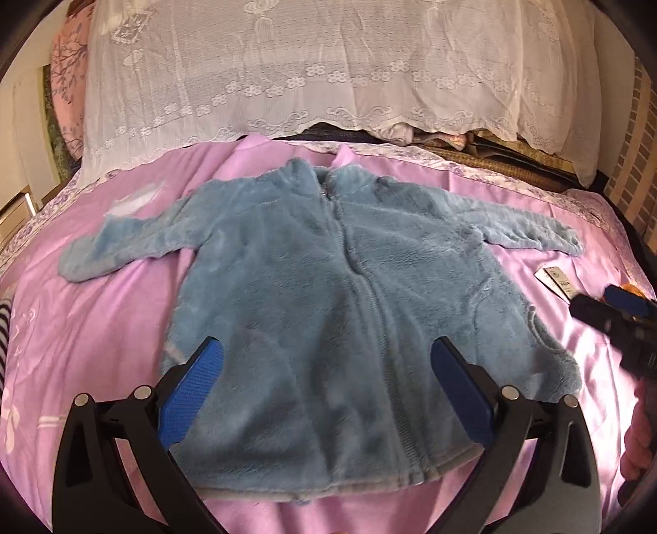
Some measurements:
[request] the depth at the spot at pixel (x=126, y=341) in cm?
[reply] 16.3 cm
[request] Where along the depth axis is the spot at pixel (x=423, y=85), counting from the camera in cm?
[reply] 48.1 cm
[request] Range to the spot at pixel (x=207, y=463) in cm?
[reply] 10.1 cm
[request] the depth at the spot at pixel (x=516, y=166) in cm?
[reply] 55.3 cm
[request] What is the depth value of the spot at pixel (x=426, y=212) in cm?
[reply] 33.2 cm
[request] Out of the spot at pixel (x=253, y=259) and the spot at pixel (x=311, y=84), which one is the farther away?
[reply] The spot at pixel (x=311, y=84)
